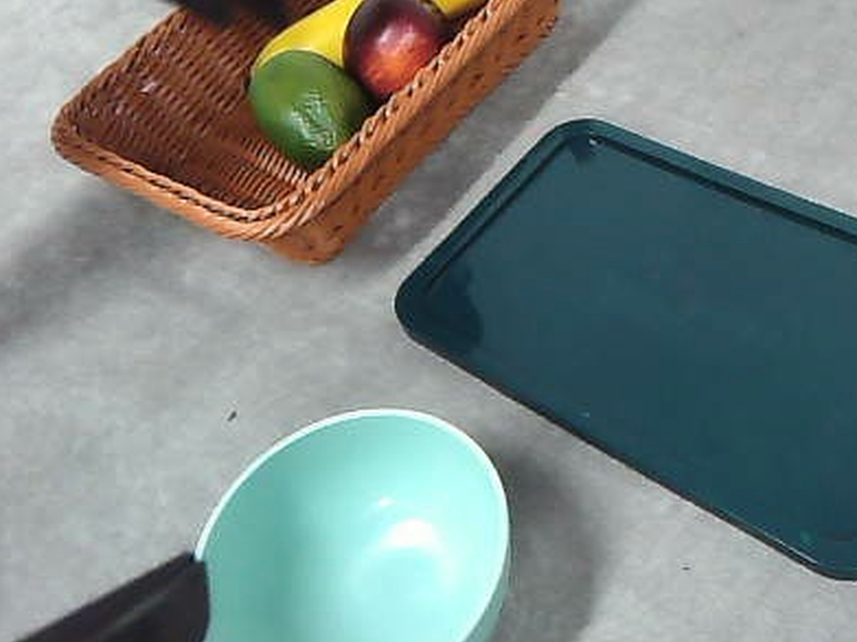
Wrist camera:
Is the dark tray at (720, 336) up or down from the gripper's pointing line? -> In the end effector's frame, the vertical direction toward the dark tray at (720, 336) is down.
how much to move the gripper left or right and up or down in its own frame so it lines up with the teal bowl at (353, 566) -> The sideways and vertical offset from the gripper's axis to the teal bowl at (353, 566) is 9.0 centimetres to the left and 16.0 centimetres down.
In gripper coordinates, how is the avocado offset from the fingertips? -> The arm brings its fingertips to the avocado by translating the gripper 13.5 centimetres to the left, 0.3 centimetres up and 42.1 centimetres forward.
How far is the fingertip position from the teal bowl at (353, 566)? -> The Euclidean distance from the gripper fingertips to the teal bowl is 30.4 centimetres.
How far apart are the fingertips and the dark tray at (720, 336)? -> The separation between the fingertips and the dark tray measures 33.3 centimetres.
